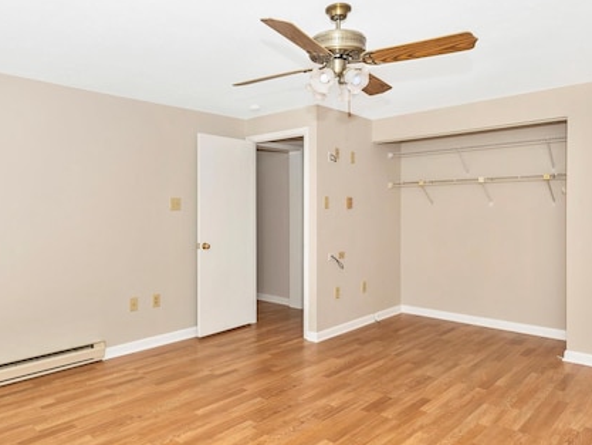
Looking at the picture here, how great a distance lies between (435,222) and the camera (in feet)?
18.9

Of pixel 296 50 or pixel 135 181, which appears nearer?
pixel 296 50

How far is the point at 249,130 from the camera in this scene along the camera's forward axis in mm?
5210

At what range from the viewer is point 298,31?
1.98 metres

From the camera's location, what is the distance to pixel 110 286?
402 cm

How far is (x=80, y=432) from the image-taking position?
2665 mm

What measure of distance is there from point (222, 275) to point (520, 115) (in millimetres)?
3259

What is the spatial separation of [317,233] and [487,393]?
2.01 meters

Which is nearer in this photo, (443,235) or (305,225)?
(305,225)

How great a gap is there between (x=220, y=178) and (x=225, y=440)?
2.78 metres

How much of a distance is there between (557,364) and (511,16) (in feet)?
9.70

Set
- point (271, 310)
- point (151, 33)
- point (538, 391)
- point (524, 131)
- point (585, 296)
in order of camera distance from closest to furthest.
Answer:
point (151, 33) → point (538, 391) → point (585, 296) → point (524, 131) → point (271, 310)

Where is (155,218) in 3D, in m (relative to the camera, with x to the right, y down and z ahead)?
(-1.37, -0.04, 4.36)

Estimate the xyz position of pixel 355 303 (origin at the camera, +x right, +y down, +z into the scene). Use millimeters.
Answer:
(650, 905, 5237)

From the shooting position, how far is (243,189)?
5043mm

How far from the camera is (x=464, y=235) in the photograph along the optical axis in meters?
5.53

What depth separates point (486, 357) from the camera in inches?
169

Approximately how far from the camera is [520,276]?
515 cm

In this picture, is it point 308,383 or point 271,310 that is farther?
point 271,310

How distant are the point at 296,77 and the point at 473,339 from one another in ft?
10.5

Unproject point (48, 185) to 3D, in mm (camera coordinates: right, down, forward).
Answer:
(-2022, -302, 3594)

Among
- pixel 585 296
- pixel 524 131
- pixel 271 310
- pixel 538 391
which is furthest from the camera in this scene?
pixel 271 310

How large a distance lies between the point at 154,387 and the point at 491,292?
3.80m
